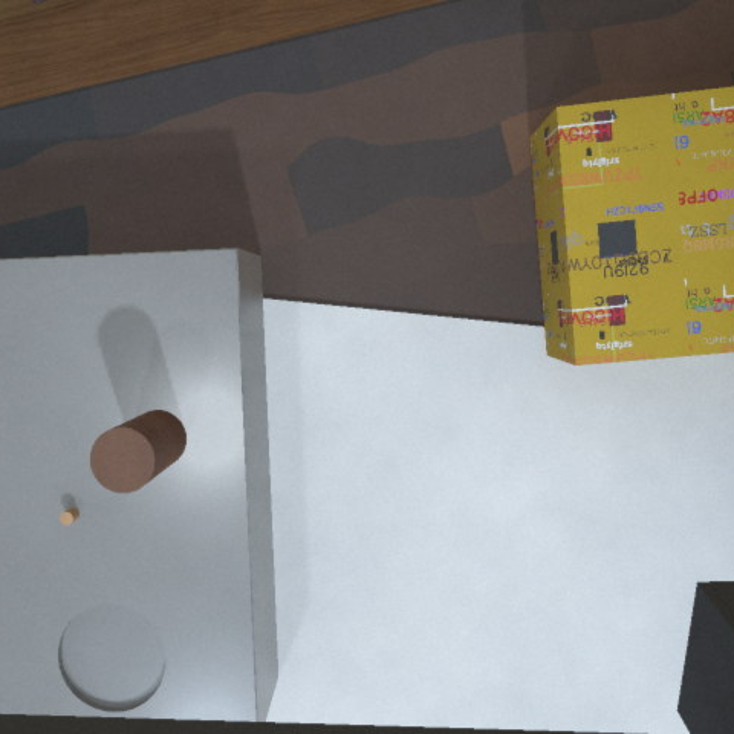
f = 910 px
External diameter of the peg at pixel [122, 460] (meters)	0.02
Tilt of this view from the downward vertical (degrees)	4
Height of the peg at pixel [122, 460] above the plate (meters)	0.04
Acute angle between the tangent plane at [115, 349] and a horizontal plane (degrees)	0
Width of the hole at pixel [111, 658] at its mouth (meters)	0.04
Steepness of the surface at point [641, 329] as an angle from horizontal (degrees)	0
